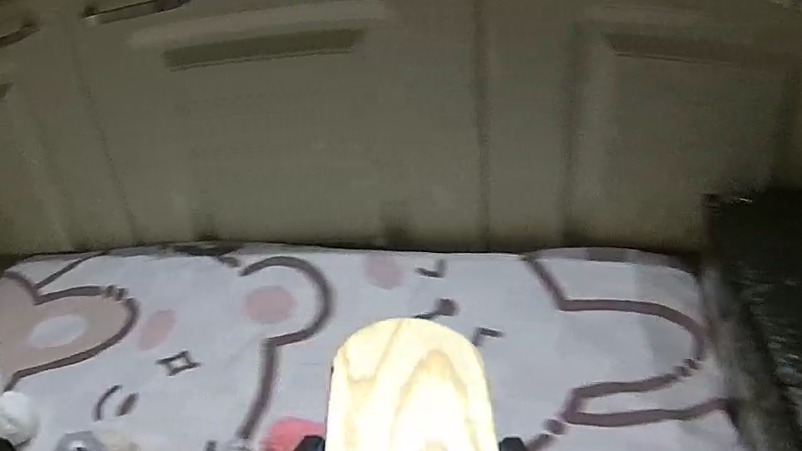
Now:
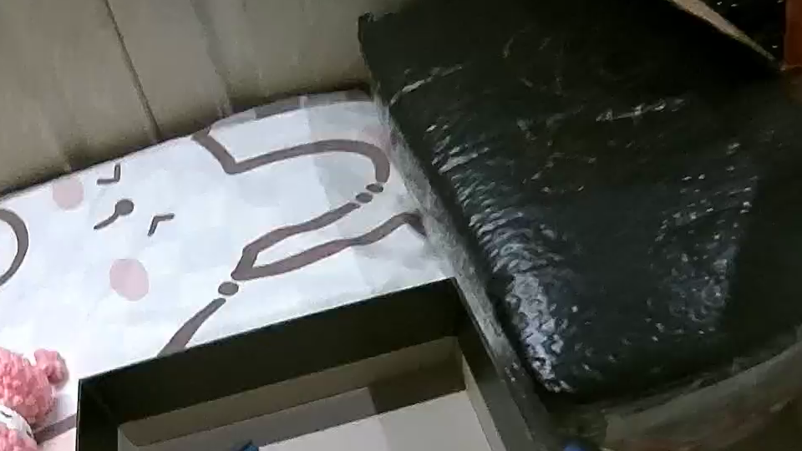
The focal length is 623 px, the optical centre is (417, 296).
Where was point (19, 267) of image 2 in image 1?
[321, 331]
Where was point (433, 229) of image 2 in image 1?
[759, 427]
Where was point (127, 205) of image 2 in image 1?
[450, 305]
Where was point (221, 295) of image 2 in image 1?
[549, 432]
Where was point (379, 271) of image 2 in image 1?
[696, 450]
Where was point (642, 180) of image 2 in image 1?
out of view
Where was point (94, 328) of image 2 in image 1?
hidden
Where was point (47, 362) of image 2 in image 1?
hidden
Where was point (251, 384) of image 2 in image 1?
out of view
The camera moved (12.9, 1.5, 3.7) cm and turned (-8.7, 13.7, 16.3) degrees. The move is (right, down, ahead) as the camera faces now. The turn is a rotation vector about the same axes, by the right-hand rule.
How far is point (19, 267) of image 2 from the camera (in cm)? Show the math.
Match in image 1: (321, 331)
Lens distortion: too large to triangulate
Estimated depth ≈ 42.5 cm
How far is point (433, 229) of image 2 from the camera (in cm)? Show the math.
Match in image 1: (759, 427)
Lens distortion: too large to triangulate
Estimated depth ≈ 37.5 cm
